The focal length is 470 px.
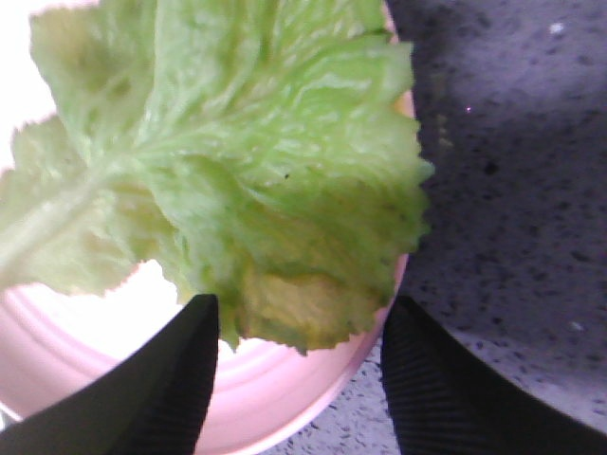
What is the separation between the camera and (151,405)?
70 mm

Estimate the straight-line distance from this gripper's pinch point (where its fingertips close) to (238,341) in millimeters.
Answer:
20

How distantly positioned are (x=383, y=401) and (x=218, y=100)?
108mm

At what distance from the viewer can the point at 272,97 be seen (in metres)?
0.114

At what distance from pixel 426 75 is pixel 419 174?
0.120ft

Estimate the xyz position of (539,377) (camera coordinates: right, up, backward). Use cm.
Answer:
(6.8, -4.7, -13.7)

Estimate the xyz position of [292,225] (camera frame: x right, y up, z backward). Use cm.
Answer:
(-0.3, -0.3, -12.0)

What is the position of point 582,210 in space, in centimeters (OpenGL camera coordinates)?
(7.4, 0.1, -12.5)

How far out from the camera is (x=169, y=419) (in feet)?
0.261

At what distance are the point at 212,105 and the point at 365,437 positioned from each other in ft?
0.391

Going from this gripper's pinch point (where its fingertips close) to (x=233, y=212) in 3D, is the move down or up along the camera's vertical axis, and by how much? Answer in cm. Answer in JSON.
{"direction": "up", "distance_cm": 3.0}

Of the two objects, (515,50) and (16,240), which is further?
(16,240)

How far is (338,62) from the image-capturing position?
10.5 centimetres

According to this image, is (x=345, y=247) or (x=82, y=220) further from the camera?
(x=82, y=220)

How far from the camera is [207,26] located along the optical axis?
11.2 centimetres

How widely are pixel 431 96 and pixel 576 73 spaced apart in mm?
36

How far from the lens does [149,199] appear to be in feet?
0.449

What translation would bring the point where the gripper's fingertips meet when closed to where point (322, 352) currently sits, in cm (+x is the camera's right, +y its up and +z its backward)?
(0.6, -1.1, -1.8)

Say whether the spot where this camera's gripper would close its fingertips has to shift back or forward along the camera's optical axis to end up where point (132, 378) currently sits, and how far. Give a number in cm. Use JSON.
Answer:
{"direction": "back", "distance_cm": 4.3}

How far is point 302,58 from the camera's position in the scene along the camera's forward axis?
10.9 cm

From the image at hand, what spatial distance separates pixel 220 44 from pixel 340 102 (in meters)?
0.033

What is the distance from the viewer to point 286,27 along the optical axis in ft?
0.359

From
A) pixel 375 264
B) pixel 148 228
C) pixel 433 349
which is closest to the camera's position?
pixel 433 349

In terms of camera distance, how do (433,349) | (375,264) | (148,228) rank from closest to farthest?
(433,349) < (375,264) < (148,228)

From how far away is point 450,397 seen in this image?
7.6 cm

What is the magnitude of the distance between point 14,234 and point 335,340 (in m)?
0.107

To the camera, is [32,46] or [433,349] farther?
[32,46]
